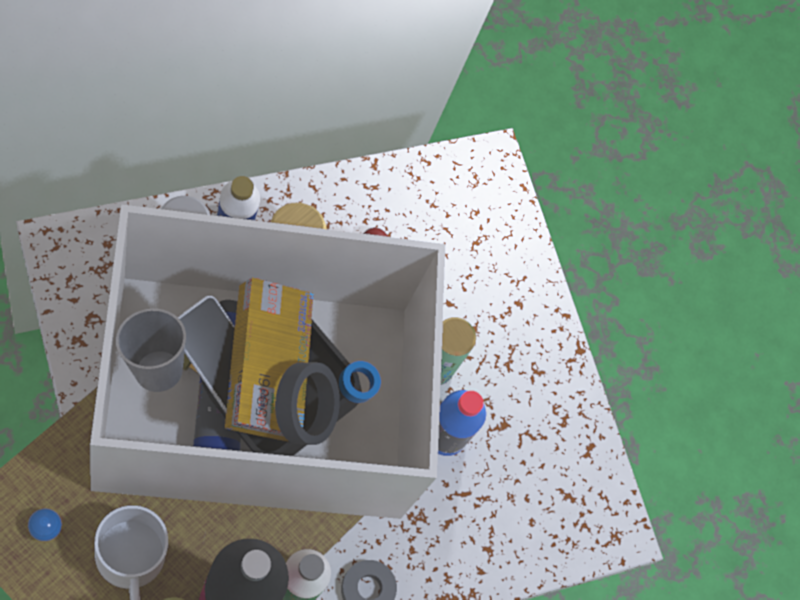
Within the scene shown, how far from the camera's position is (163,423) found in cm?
190.4

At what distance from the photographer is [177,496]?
1.865 metres

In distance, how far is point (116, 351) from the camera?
1927 mm

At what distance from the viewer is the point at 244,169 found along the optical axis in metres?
2.466

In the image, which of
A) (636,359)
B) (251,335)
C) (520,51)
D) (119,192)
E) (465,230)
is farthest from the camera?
(520,51)

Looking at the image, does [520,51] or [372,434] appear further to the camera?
[520,51]

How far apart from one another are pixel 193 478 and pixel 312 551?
17.0cm

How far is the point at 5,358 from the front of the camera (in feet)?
9.360

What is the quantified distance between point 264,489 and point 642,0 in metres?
2.025

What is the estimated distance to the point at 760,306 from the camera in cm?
321.5

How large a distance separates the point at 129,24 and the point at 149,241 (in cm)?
30.4

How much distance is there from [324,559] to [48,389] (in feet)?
4.007

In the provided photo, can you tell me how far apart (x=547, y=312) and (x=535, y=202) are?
0.170 m

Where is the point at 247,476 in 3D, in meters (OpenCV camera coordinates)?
(-0.182, 0.211, 1.756)

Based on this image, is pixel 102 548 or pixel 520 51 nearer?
pixel 102 548

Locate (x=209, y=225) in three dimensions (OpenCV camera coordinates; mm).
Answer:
(-232, -91, 1792)

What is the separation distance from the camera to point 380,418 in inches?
77.30

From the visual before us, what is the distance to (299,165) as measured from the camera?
2.516m

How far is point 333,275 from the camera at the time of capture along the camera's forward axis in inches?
75.64

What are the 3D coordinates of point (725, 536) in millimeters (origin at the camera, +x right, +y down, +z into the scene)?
(666, 484, 3007)

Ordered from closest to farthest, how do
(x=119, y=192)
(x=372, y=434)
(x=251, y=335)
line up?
(x=251, y=335) < (x=372, y=434) < (x=119, y=192)

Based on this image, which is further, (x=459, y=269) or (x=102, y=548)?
(x=459, y=269)

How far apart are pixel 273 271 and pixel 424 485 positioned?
1.187ft
